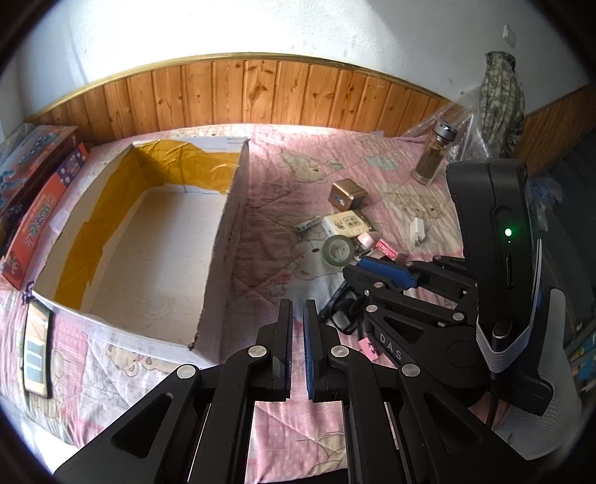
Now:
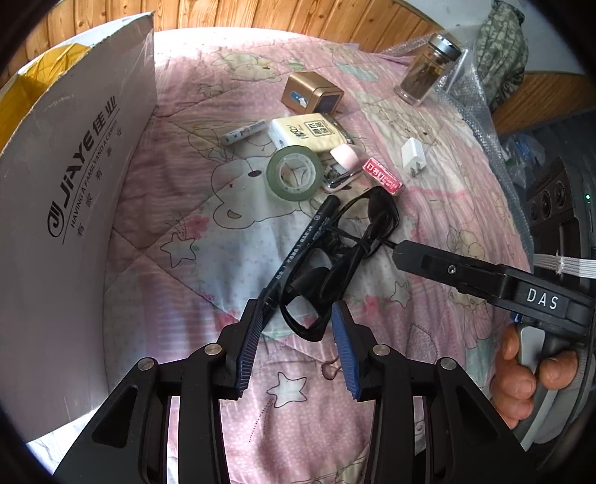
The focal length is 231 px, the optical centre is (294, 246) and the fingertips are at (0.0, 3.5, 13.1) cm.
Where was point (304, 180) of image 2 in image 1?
[343, 254]
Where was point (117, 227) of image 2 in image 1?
[235, 273]
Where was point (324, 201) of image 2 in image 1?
[356, 264]
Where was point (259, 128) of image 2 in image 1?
[316, 221]
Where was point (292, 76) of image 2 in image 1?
[334, 184]
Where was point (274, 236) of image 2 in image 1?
[327, 284]
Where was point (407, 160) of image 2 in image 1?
[412, 235]
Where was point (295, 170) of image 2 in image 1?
[338, 248]
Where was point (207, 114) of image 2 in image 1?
[283, 209]
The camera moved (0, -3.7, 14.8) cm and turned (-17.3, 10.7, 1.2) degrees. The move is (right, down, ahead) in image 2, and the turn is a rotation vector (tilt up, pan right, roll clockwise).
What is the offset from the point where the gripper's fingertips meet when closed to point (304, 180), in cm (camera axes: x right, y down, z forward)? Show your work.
Same point in image 1: (343, 254)
Lens distortion: small
With the camera's turn undone = (343, 254) rotated by (17.3, -10.7, -1.2) degrees = (299, 183)
Parallax in x = 299 - 304 = -5 px, too small to triangulate
Estimated depth ~ 19.2 cm
Right of the camera ~ 0.8 cm
Down from the camera ~ -5.7 cm
From the fingertips = (right, down, depth) - fingertips = (0.8, -5.7, 19.2) - (0.0, 3.5, 13.1) = (0.8, -9.2, 6.1) cm
Would closing now pinch that exact spot? no
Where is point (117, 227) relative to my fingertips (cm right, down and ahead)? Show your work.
Same point in image 1: (235, 273)
Lens distortion: too large to triangulate
Estimated depth ~ 14.1 cm
Right of the camera ~ -13.9 cm
Down from the camera ~ -1.5 cm
From the fingertips = (right, down, depth) - fingertips = (-13.9, -1.5, 14.1) - (0.0, 3.5, 13.1) = (-13.9, -5.0, 1.0) cm
Would closing now pinch that exact spot? no
